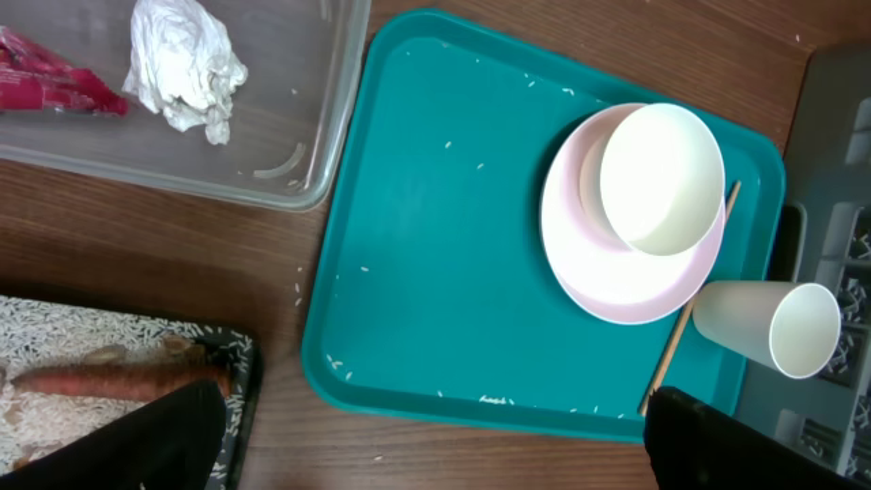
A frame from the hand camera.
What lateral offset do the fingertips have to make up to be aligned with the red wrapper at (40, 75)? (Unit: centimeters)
Left by 22 centimeters

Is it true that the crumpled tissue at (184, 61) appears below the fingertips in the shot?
No

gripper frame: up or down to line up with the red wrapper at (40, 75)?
Up

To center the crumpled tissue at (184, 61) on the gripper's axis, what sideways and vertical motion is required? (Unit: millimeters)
Left by 147 millimeters, up by 56 millimeters

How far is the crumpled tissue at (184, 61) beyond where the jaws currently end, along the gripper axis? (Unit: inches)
About 8 inches

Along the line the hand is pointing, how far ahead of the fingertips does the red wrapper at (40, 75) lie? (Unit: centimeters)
About 19 centimeters

